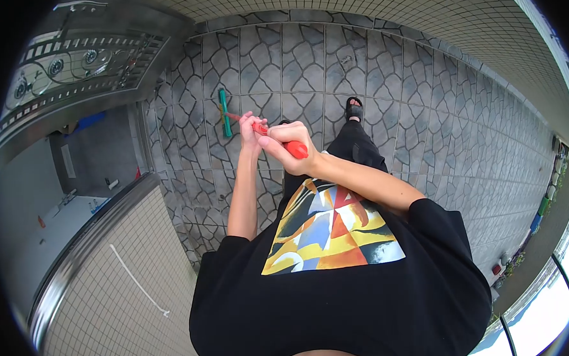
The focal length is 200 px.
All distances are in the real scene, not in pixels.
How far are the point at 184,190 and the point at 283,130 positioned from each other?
5.526 ft

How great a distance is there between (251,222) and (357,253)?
0.298 metres

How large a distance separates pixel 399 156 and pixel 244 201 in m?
1.426

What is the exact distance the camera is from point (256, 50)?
3.832ft

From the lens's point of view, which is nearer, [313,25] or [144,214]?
[313,25]

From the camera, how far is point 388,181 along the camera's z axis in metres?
0.332

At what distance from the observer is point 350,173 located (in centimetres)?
33.3

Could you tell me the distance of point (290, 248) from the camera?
10.67 inches

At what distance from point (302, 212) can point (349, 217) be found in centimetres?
8.0

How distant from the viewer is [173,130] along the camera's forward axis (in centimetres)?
143.9

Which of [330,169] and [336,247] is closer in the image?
[336,247]

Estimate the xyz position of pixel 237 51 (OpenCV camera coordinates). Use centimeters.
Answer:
(-34.8, -90.6, 116.9)

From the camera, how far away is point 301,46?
1128mm

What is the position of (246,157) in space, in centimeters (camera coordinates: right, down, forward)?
(-9.8, -5.4, 50.6)

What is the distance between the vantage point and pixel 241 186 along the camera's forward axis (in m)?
0.489

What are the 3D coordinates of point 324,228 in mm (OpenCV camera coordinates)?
(60, 75, 286)

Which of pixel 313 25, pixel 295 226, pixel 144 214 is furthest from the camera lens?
pixel 144 214

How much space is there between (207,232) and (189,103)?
126.6 cm

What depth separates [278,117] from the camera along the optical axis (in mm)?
1374

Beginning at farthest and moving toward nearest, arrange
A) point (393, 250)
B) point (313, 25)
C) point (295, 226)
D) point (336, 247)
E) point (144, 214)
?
point (144, 214) > point (313, 25) > point (295, 226) > point (336, 247) > point (393, 250)

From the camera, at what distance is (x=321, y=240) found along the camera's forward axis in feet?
0.870

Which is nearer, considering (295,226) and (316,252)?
(316,252)

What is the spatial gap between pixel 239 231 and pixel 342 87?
1222 millimetres
